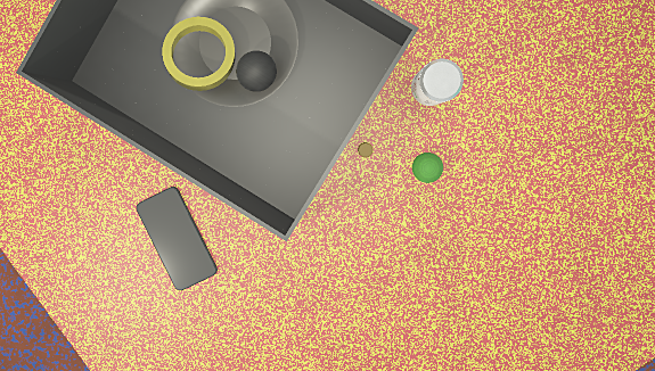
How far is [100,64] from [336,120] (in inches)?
14.02

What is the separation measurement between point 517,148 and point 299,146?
306mm

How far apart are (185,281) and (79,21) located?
39.9 cm

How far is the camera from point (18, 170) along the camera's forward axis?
3.494 feet

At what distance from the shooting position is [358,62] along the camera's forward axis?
1.04 meters

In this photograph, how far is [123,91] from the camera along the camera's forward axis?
1049 millimetres

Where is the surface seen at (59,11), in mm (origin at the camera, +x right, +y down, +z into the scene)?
(-336, -219, 890)

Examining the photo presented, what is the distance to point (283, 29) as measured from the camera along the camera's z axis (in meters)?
1.02

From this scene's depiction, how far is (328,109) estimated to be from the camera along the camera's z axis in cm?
104.2

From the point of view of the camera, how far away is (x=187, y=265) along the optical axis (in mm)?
1059

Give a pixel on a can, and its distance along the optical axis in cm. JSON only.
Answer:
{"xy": [437, 82], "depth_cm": 90.5}

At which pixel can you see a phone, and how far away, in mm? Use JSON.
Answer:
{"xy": [177, 238], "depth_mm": 1056}

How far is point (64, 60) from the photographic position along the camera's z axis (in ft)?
3.23

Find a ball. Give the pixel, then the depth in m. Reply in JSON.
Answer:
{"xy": [256, 71], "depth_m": 0.977}

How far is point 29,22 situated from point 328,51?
44.8 cm

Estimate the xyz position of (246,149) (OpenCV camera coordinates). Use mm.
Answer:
(-117, -52, 1049)

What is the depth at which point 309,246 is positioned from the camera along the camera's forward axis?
3.476 feet
